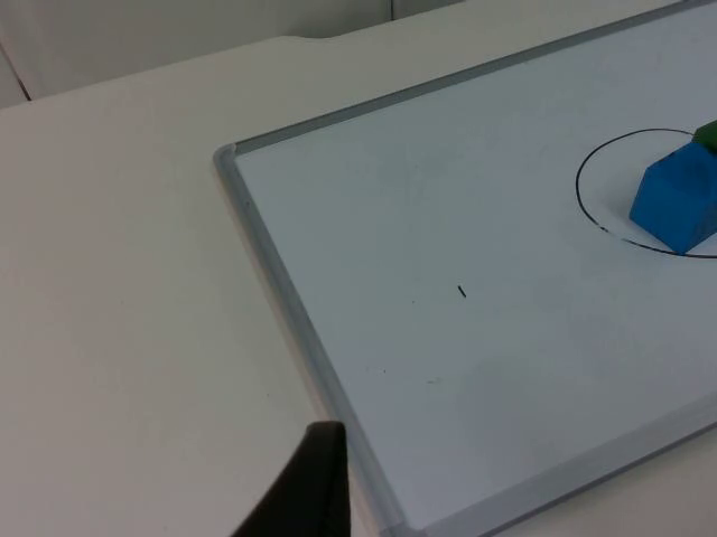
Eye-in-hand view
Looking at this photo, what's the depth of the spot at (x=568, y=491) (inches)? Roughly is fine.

Around 15 inches

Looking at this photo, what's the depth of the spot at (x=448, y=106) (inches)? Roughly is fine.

Around 25 inches

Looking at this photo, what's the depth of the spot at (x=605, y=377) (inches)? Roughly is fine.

Around 17 inches

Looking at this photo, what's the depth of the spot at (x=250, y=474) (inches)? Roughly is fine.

Around 16 inches

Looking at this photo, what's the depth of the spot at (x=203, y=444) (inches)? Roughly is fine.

Around 17 inches

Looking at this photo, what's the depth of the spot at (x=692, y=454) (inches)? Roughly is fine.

Around 16 inches

